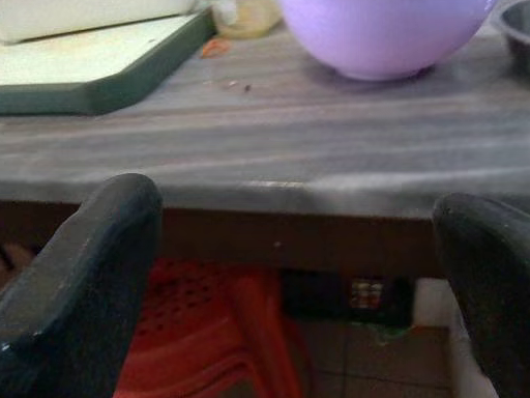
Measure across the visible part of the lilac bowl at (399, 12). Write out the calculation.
Actual span ≈ 11.2 cm
Edge pixels: (288, 26), (494, 2)
Span in the image = sqrt((494 - 288)^2 + (26 - 2)^2) = 207 px
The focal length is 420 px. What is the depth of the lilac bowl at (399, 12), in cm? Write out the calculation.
Distance from the camera = focal length * actual span / span in the image = 420 * 11.2 / 207 = 22.7 cm
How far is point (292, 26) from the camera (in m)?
0.255
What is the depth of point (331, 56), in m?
0.247
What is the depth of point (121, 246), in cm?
7.3
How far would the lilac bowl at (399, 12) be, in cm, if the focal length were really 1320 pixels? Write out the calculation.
Distance from the camera = focal length * actual span / span in the image = 1320 * 11.2 / 207 = 71.4 cm
